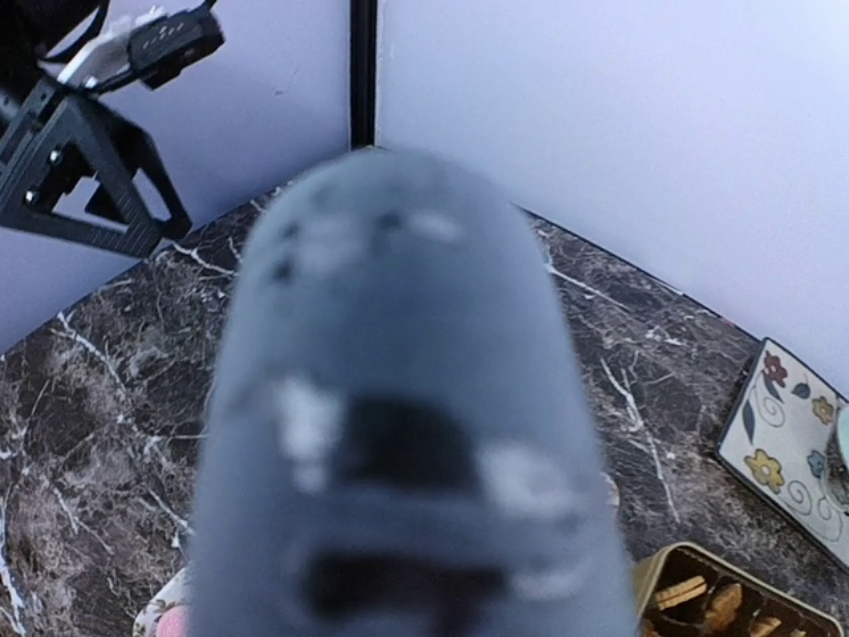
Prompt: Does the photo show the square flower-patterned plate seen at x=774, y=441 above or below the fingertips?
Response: above

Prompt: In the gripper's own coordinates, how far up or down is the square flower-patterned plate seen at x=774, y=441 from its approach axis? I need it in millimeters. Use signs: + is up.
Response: -158

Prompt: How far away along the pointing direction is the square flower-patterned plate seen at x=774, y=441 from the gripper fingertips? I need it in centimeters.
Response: 18.5

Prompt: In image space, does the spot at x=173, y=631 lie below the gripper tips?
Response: yes

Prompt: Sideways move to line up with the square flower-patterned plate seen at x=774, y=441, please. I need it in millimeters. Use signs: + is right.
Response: 343

